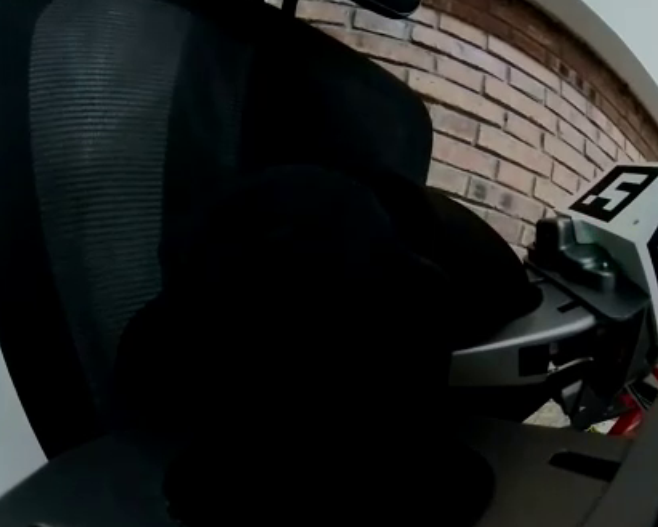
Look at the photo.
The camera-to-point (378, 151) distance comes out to 12.4 in.
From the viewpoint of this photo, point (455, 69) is 15.7 in away.
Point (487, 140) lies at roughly 17.4 in from the camera.
